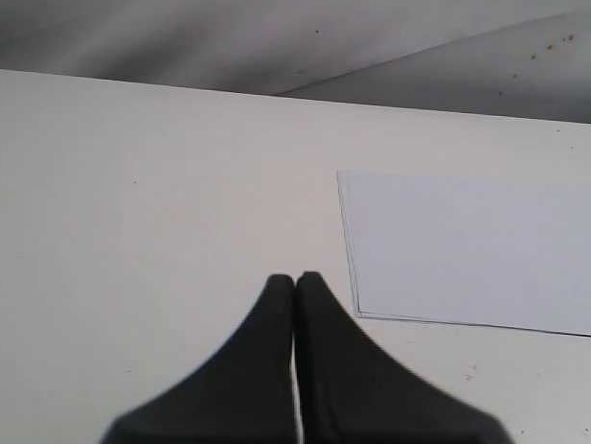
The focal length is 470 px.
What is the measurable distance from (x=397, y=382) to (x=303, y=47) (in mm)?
687

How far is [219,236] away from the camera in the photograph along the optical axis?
404 mm

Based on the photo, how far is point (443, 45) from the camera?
2.284 feet

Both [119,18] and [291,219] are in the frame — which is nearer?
[291,219]

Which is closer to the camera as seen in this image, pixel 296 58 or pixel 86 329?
pixel 86 329

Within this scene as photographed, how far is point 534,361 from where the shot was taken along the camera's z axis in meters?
0.343

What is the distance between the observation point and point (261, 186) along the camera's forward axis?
0.469 meters

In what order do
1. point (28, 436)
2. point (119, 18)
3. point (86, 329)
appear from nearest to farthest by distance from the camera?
point (28, 436) → point (86, 329) → point (119, 18)

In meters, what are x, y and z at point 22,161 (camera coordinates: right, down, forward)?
(-0.264, -0.058, 0.455)

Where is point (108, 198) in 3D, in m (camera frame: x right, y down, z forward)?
(-0.169, -0.021, 0.426)

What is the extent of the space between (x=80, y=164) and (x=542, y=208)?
18.34 inches

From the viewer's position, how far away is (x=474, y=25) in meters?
0.678

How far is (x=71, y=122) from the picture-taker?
524 millimetres

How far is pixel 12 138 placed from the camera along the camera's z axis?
1.592 ft

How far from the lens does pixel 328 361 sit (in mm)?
77

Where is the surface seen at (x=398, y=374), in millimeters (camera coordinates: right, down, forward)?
(16, 23, 73)

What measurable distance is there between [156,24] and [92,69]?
13.0cm

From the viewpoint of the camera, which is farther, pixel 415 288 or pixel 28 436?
pixel 415 288

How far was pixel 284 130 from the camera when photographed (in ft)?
1.862

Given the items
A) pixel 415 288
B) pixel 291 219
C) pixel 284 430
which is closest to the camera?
pixel 284 430

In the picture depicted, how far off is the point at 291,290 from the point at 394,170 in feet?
1.428

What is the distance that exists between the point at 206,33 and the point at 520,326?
561 millimetres

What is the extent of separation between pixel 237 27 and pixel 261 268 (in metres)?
0.438
